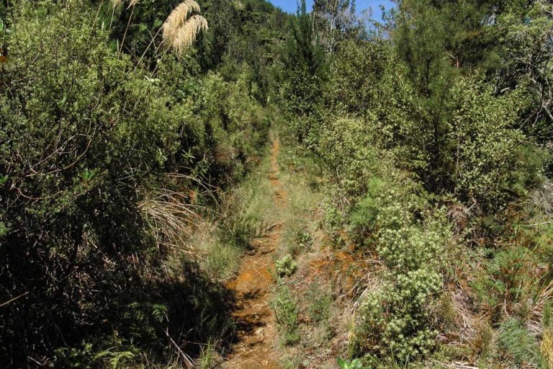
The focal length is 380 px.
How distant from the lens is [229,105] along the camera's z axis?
10.2 metres

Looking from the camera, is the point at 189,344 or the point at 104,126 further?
the point at 189,344

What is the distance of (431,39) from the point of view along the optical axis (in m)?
5.90

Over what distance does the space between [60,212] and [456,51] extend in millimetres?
8011

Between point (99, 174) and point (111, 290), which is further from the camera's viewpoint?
point (111, 290)

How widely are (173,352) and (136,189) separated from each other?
5.64 ft

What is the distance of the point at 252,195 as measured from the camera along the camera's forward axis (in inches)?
341

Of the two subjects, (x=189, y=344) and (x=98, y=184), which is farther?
(x=189, y=344)

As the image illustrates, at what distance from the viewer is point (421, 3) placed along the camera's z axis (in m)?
9.19

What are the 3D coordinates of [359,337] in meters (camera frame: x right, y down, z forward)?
(0.86, 1.58, 3.98)

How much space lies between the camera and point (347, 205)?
5715mm

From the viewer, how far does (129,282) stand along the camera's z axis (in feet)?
13.6

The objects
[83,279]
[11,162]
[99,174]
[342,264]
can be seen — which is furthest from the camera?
[342,264]

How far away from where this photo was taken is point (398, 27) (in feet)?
24.9

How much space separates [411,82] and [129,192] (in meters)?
4.54

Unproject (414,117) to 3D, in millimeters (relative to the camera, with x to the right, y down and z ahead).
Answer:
(2137, -1032, 5961)

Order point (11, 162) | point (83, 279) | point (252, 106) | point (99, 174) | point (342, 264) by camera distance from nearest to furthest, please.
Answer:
point (11, 162) < point (99, 174) < point (83, 279) < point (342, 264) < point (252, 106)

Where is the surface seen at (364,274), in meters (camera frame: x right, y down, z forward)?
(1.11, 1.14, 4.83)

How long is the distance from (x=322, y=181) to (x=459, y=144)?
2.46 m

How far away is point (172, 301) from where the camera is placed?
4.70 m

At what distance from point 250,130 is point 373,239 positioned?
27.9ft

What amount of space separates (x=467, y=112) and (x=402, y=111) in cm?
100

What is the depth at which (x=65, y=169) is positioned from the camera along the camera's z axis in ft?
9.60
